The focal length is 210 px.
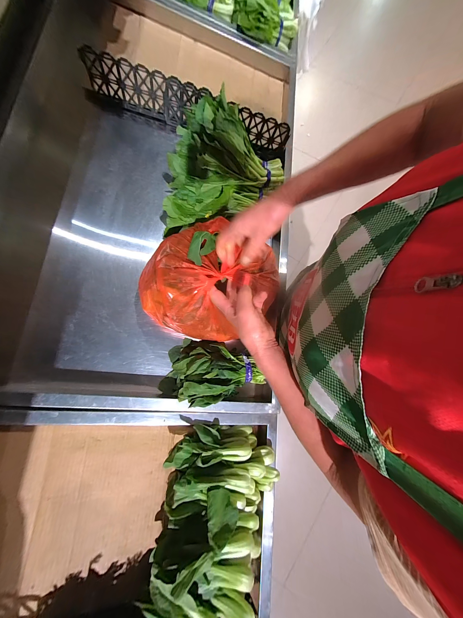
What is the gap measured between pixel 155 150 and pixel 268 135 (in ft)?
1.166

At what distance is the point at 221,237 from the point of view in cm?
35.8

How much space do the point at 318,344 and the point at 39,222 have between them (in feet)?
2.912

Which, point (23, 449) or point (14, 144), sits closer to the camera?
point (23, 449)

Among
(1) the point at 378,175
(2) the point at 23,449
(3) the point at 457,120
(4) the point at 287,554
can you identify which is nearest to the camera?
(3) the point at 457,120

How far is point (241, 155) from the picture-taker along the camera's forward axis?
0.532m

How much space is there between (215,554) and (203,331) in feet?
1.335

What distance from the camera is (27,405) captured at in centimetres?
39.4

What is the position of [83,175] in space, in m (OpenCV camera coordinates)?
(-0.382, -0.345, 0.544)

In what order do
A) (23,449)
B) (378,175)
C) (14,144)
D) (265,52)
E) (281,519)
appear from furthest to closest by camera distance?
(281,519)
(265,52)
(14,144)
(23,449)
(378,175)

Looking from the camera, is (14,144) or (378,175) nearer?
(378,175)

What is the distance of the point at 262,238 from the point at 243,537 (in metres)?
0.552

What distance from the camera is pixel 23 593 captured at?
14.77 inches

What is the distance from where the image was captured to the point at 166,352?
21.43 inches

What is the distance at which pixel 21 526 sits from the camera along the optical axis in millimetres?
393

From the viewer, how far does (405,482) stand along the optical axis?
139 millimetres

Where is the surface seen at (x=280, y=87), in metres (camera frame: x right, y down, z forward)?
(0.184, -0.831, 0.792)

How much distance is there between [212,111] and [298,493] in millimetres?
2165

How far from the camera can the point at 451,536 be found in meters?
0.114

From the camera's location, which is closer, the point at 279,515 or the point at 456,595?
the point at 456,595

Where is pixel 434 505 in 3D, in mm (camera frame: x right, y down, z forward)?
(120, 116, 124)

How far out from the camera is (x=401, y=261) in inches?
6.40

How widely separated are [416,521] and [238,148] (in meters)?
0.664
